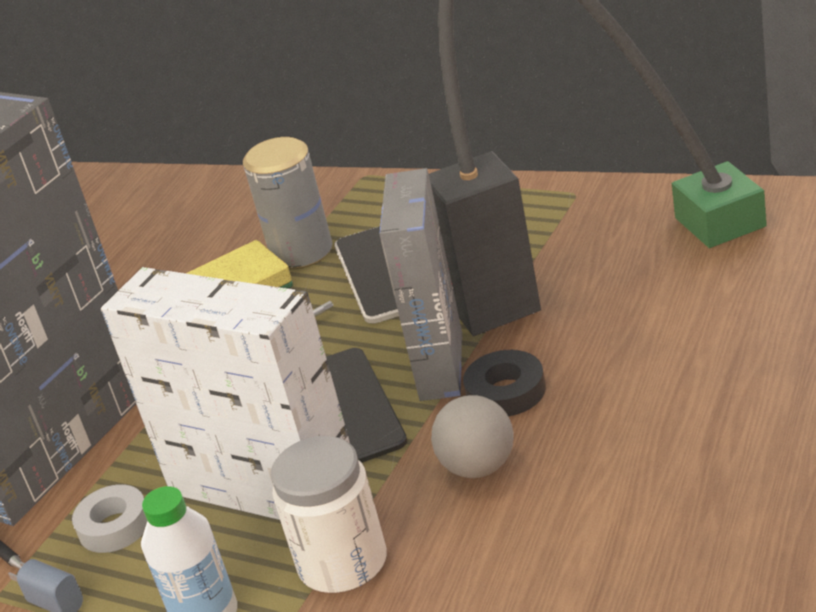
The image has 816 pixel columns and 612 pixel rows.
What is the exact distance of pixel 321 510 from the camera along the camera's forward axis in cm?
110.8

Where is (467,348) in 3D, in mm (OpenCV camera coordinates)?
(54, 39, 1384)

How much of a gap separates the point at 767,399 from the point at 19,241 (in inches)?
24.88

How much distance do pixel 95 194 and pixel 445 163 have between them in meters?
1.521

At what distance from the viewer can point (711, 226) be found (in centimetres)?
142.3

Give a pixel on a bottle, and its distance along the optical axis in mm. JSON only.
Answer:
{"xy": [184, 556], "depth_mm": 1104}

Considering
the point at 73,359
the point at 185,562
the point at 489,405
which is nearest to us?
the point at 185,562

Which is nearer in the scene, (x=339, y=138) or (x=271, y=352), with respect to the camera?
(x=271, y=352)

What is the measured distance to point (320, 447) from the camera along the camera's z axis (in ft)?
3.737

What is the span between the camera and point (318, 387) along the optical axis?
46.34 inches

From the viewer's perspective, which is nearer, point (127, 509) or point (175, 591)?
point (175, 591)

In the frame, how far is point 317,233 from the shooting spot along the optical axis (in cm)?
153.3

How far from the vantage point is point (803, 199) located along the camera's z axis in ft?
4.845

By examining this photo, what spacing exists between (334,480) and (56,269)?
349 mm

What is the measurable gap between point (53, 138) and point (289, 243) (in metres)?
0.324

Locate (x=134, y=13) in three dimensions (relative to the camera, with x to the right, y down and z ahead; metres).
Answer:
(-0.765, -0.820, 4.232)

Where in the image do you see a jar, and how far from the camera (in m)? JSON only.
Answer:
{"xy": [328, 513], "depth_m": 1.108}

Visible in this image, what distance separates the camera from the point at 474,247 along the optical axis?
1.345 metres

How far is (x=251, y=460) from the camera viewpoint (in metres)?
1.209
